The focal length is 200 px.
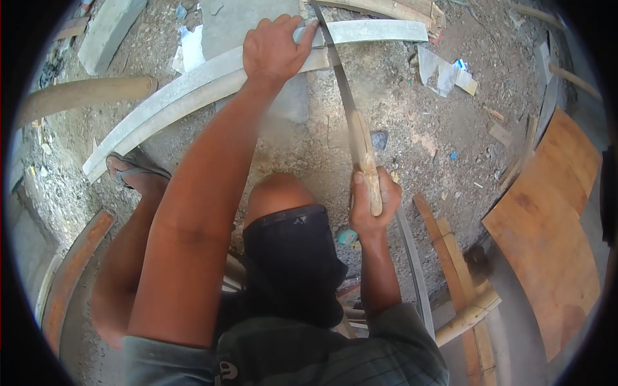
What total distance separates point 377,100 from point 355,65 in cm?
11.1

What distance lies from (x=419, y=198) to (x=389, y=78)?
427 mm

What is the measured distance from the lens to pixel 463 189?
71.2 cm

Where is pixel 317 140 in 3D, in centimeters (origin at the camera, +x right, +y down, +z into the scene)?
(0.8, -14.4, 50.3)

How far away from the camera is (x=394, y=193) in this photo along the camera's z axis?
0.249 meters

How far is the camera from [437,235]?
1.766 feet

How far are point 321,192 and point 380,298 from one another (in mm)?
346

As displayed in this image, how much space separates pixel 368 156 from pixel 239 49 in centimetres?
27.4

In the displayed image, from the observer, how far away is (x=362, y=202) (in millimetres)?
250

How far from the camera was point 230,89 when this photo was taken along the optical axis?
291 mm

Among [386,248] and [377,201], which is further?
[386,248]

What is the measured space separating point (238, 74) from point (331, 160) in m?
0.335

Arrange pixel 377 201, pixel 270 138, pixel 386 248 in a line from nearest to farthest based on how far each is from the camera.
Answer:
pixel 377 201
pixel 386 248
pixel 270 138

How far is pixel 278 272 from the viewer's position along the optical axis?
337 mm

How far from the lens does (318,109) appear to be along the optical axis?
453 mm

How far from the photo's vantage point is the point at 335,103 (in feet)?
1.473

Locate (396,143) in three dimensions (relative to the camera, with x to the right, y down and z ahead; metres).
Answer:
(0.245, -0.157, 0.543)

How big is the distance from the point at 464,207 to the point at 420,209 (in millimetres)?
395

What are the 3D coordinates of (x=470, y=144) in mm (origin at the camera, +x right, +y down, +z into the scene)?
(628, -210, 592)

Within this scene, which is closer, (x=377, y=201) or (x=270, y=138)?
(x=377, y=201)

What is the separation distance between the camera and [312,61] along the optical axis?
27.7 cm

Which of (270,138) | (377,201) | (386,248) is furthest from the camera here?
(270,138)
